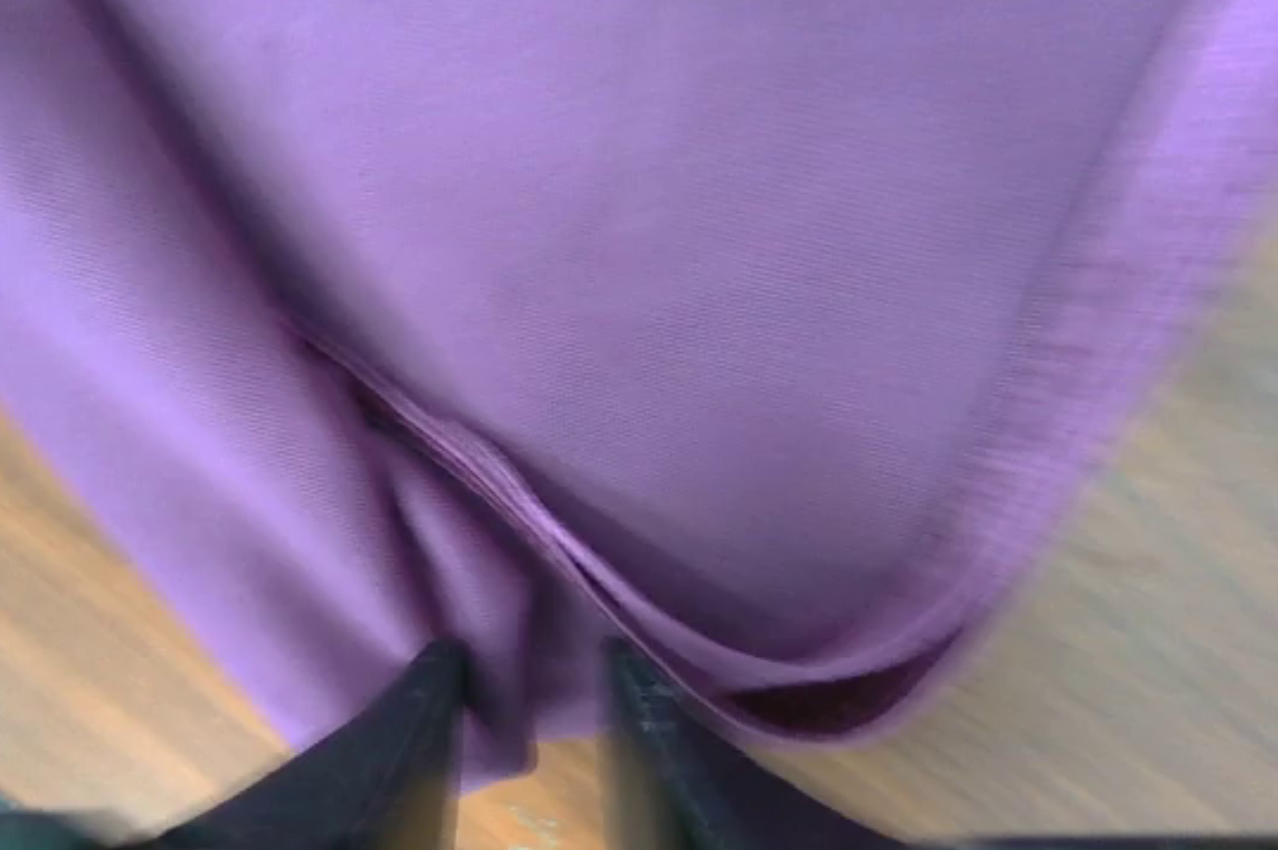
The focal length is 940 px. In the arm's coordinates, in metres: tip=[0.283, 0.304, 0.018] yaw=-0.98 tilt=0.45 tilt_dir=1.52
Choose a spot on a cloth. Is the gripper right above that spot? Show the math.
Cloth: pixel (535, 309)
Going straight down, the gripper lands at: (528, 661)
Gap right in the picture ~ 0.000 m
Gap up in the picture ~ 0.058 m
Picture right, in the arm's axes = (cos(yaw), sin(yaw)) = (cos(-0.98), sin(-0.98)) = (0.557, -0.830)
Picture up, in the arm's axes = (-sin(yaw), cos(yaw)) = (0.830, 0.557)
Move = gap right * picture right + gap up * picture up = 0.000 * (0.557, -0.830) + 0.058 * (0.830, 0.557) = (0.048, 0.032) m
New position = tip + move = (0.283, 0.304) + (0.048, 0.032) = (0.331, 0.336) m
Distance to move = sqrt(0.048**2 + 0.032**2) = 0.058 m
Lined up (within 0.02 m)? 0.058 >= 0.02, so no
